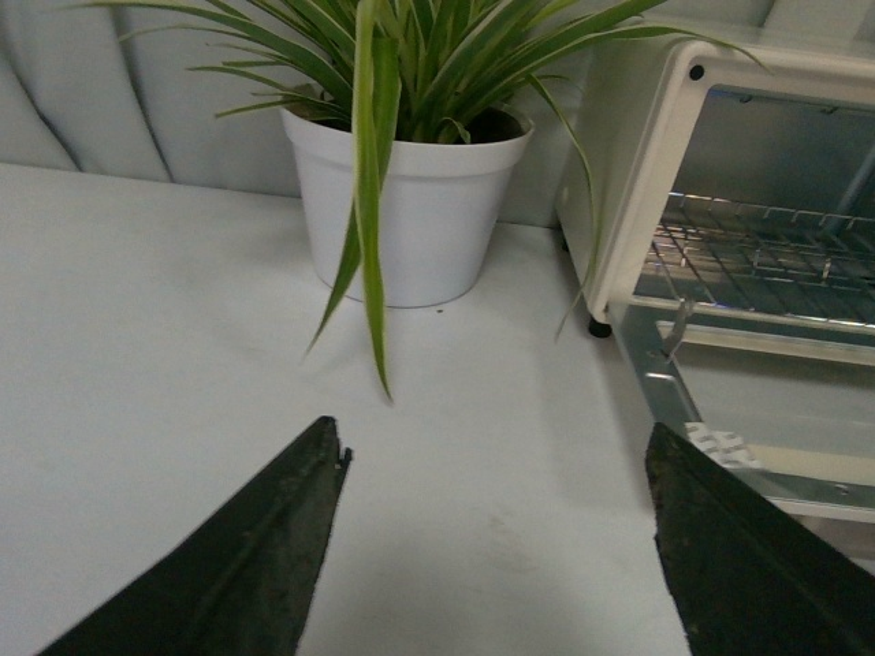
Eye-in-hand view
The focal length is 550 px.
Please report the distance between the fingertips and the spider plant at x=410, y=55. Give it in millimeters. Tell me briefly. -> Around 313 mm to the spider plant at x=410, y=55.
Quick sanity check: is the white pot at x=405, y=205 closer than 500 mm to the end effector tips? Write 1 for yes and 0 for no. -> 1
